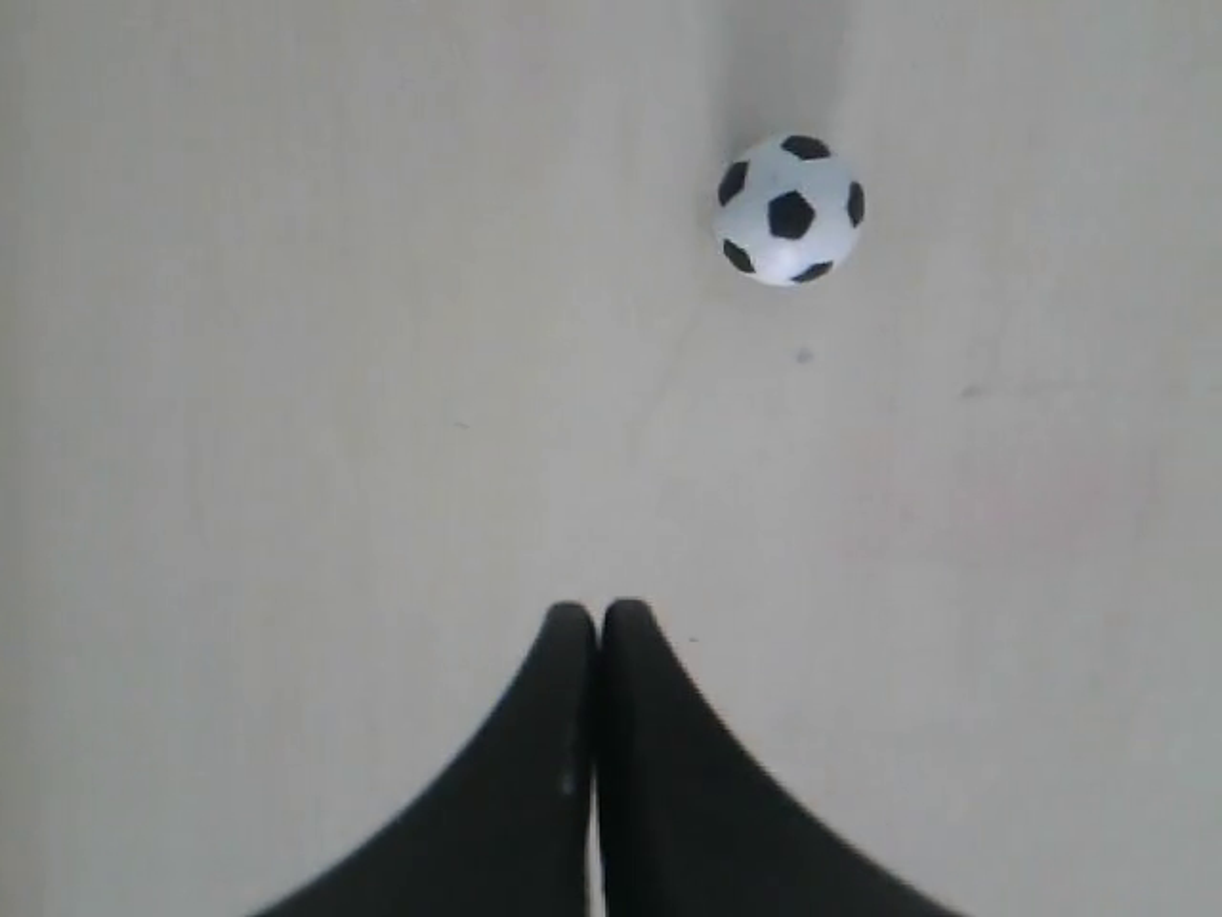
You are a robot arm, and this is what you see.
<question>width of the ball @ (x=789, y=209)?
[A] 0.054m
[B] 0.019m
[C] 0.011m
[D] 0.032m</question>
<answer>D</answer>
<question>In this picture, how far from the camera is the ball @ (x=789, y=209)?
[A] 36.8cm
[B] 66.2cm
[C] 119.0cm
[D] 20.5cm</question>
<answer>D</answer>
